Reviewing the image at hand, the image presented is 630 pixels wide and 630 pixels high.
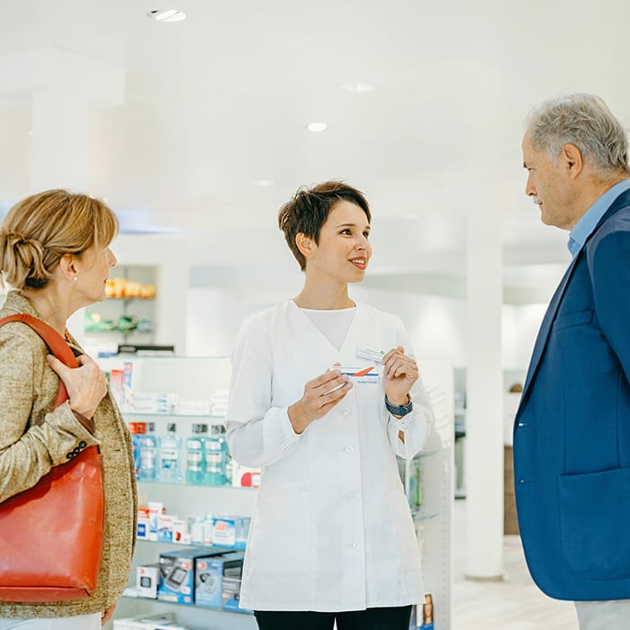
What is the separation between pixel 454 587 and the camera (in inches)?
281

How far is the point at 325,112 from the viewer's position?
575cm

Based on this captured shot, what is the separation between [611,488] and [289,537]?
834mm

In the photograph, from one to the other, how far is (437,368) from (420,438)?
1.96m

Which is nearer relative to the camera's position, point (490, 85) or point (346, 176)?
point (490, 85)

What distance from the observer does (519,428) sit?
182 cm

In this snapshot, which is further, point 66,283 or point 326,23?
point 326,23

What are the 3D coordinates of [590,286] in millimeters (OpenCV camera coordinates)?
(509, -52, 1734)

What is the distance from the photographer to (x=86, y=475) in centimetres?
180

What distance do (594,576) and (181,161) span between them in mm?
6101

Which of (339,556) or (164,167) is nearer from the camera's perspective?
(339,556)

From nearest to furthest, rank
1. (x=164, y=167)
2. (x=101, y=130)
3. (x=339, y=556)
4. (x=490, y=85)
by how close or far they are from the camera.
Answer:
(x=339, y=556), (x=490, y=85), (x=101, y=130), (x=164, y=167)

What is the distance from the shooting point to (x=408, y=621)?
7.51ft

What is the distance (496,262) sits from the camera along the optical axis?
288 inches

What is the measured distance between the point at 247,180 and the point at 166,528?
4.10m

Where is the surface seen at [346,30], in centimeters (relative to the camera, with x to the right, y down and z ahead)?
(14, -129, 424)

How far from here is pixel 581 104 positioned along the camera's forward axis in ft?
6.06

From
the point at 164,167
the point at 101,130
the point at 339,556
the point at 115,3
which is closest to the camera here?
the point at 339,556

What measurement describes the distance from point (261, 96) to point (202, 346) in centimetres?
876

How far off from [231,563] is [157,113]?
2899mm

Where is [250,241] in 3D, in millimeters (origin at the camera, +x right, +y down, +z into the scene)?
(-752, -857, 10977)

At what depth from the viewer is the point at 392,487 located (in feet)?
7.54

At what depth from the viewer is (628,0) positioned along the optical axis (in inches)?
154
